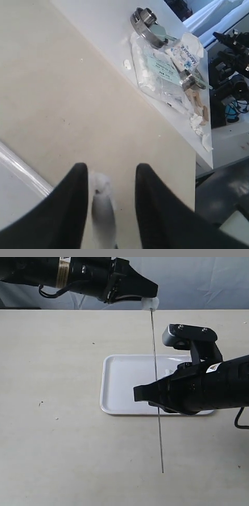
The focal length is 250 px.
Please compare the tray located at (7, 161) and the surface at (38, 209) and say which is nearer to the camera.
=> the surface at (38, 209)
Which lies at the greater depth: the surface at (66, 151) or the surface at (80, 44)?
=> the surface at (80, 44)
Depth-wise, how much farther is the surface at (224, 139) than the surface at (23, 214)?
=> about 1265 mm
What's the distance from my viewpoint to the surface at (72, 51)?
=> about 646 mm
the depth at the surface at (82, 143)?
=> about 489 mm
